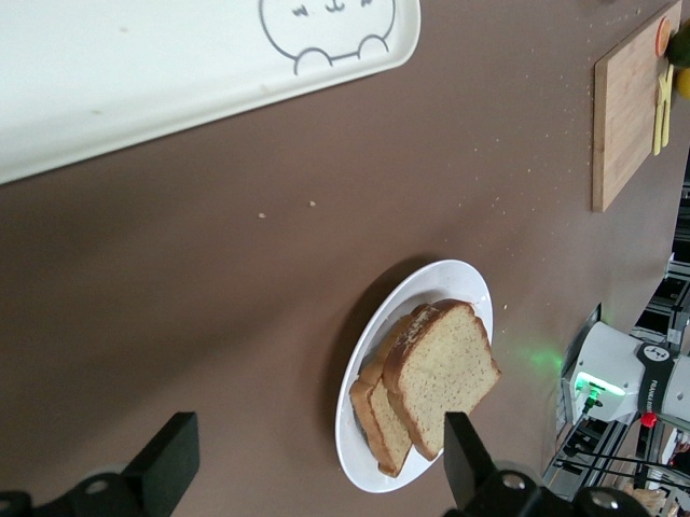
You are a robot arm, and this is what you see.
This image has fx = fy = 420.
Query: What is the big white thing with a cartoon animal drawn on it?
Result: It looks like a white tray.
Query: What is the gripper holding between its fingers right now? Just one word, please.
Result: Nothing
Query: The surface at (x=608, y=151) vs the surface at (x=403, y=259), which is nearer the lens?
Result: the surface at (x=403, y=259)
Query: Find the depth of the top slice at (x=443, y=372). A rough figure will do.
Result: about 36 cm
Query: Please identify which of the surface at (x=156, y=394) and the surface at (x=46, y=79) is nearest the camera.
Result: the surface at (x=46, y=79)
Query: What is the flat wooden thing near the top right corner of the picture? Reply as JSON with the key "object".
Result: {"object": "cutting board"}
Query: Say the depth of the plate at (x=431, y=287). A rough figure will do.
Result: about 38 cm
